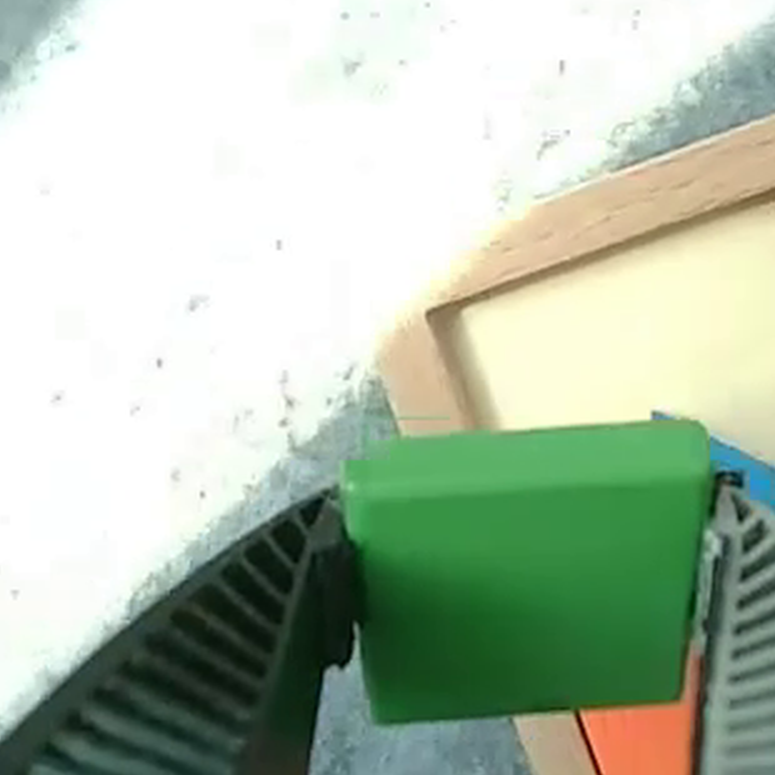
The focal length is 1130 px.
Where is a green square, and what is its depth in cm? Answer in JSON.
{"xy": [531, 558], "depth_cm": 12.7}
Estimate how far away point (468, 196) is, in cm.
17.7
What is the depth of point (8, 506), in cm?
19.8
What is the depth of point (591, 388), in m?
0.178
